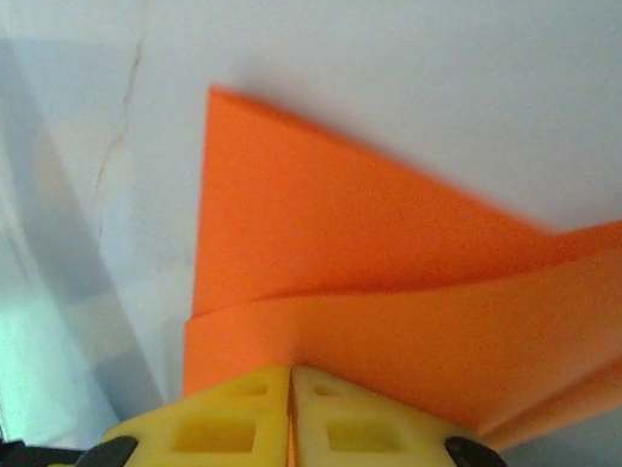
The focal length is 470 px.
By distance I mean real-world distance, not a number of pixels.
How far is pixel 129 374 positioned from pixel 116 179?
7.7 centimetres

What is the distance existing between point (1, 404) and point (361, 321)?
490 millimetres

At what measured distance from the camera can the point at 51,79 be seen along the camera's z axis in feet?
0.49

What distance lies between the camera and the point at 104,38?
0.12m

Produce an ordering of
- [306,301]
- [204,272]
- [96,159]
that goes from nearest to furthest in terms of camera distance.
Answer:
[306,301]
[204,272]
[96,159]

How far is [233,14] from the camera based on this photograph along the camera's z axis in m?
0.09

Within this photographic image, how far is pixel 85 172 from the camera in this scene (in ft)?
0.49

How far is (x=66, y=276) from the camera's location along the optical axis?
0.19 m

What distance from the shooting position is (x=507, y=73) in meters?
0.06

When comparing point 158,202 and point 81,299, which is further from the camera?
point 81,299

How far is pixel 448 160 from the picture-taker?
0.07m

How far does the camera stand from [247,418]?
0.07 metres

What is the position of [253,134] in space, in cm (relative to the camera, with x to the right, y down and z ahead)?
(-1.1, -1.9, 8.7)

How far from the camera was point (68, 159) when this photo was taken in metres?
0.16

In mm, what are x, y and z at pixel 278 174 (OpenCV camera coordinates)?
(-6, -11, 85)

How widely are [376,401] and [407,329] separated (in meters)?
0.01

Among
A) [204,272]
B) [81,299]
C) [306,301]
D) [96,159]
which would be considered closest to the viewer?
[306,301]

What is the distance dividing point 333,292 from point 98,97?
94 millimetres

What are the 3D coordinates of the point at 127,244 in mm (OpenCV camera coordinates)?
(-57, 3, 143)

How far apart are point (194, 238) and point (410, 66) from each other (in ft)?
0.23

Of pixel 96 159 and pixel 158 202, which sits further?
pixel 96 159

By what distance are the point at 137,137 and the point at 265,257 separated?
2.13 inches

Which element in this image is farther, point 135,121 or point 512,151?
point 135,121
